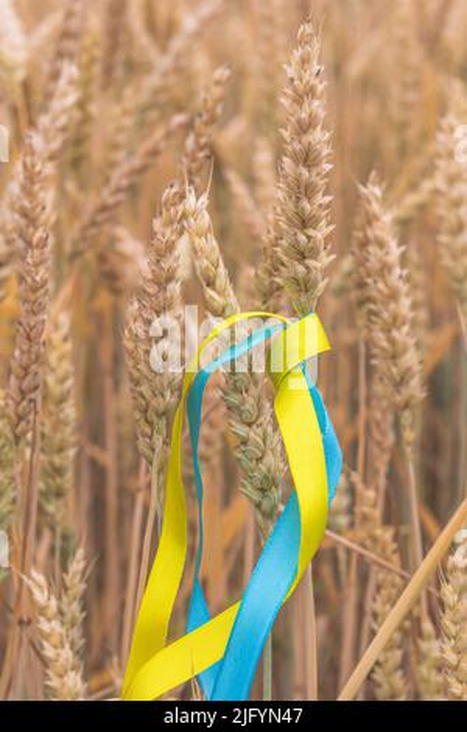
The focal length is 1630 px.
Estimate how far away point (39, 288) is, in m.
0.538
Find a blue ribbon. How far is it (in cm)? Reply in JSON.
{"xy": [271, 555], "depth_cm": 45.3}
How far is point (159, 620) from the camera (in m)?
0.472
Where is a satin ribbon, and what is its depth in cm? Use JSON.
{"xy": [282, 550], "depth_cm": 45.5}
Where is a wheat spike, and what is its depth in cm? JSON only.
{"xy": [238, 383], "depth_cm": 46.9}
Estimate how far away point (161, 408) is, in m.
0.492
